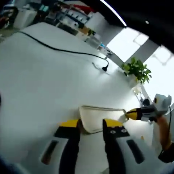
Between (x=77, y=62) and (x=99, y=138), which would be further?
(x=77, y=62)

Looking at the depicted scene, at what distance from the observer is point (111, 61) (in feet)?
3.51

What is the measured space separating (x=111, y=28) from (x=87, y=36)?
8.729 ft

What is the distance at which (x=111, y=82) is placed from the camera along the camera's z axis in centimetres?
40.1

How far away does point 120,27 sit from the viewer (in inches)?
119.47

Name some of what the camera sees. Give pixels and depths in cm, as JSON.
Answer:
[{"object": "green plant", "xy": [137, 70], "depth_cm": 81.2}]

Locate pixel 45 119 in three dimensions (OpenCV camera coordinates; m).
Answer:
(-0.065, 0.050, 0.098)

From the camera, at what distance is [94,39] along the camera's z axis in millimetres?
2250

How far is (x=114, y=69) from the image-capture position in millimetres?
786

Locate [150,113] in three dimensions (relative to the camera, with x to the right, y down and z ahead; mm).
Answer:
(241, 104, 199)

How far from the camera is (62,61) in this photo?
23.6cm

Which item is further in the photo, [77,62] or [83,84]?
[77,62]

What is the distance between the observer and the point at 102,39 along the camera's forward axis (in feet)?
12.90

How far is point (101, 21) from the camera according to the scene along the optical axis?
10.914 feet

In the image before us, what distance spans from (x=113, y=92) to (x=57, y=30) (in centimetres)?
63.7

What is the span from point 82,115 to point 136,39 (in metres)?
3.75

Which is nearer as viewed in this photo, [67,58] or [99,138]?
[99,138]

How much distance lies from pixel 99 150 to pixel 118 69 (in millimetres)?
1071
